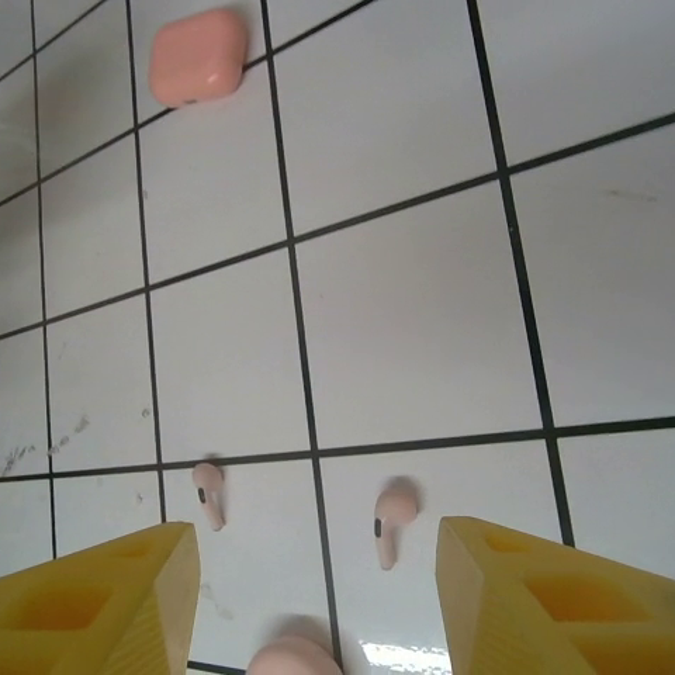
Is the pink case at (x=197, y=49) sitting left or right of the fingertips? Left.
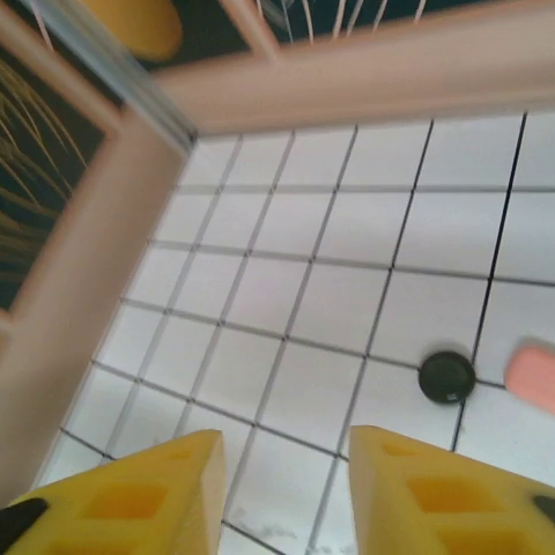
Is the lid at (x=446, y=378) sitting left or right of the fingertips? Right.
